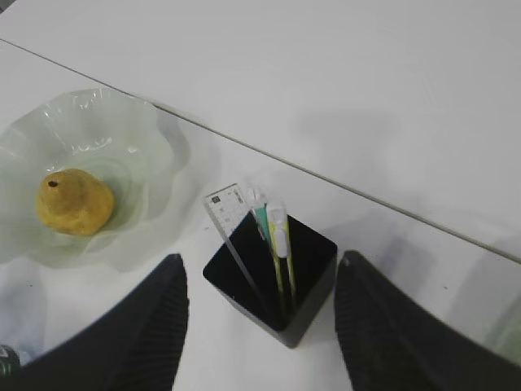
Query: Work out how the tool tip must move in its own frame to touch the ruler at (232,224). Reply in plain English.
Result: You'd move 1.7cm to the left, 8.1cm down and 15.9cm forward.
